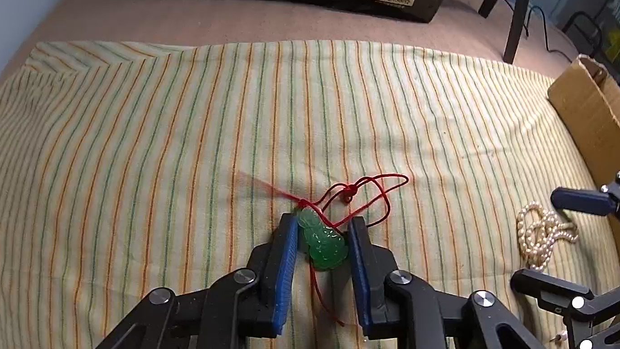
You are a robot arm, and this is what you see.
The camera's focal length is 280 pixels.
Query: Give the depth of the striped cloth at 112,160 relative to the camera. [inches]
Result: About 4.5 in
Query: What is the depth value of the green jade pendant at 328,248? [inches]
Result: About 4.5 in
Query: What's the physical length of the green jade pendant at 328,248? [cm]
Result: About 2.9 cm
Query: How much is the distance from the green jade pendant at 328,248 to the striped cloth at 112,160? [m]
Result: About 0.116 m
